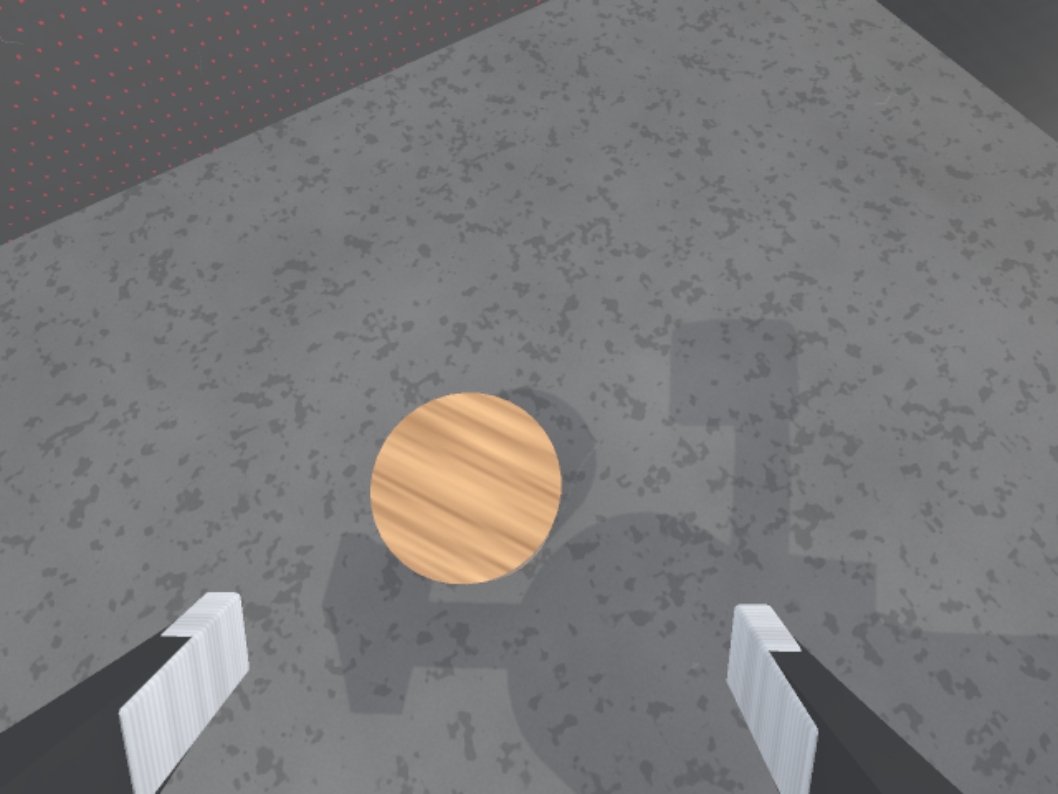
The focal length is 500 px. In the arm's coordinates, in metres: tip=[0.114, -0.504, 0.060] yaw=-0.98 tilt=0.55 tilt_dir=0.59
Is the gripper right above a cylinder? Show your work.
Cylinder: pixel (467, 488)
Spot straight below the gripper: (497, 622)
Error right in the image: about -0.006 m
Error up in the image: about 0.031 m
Image right, in the arm's axes = (cos(yaw), sin(yaw)) = (cos(-0.98), sin(-0.98)) = (0.557, -0.830)
Image up, in the arm's axes = (-sin(yaw), cos(yaw)) = (0.830, 0.557)
Move = error right * image right + error up * image up = -0.006 * (0.557, -0.830) + 0.031 * (0.830, 0.557) = (0.022, 0.022) m
Goal = tip + move = (0.114, -0.504) + (0.022, 0.022) = (0.136, -0.482) m
Length of the move = sqrt(0.022^2 + 0.022^2) = 0.031 m
Lined up (within 0.02 m)? 0.031 >= 0.02, so no
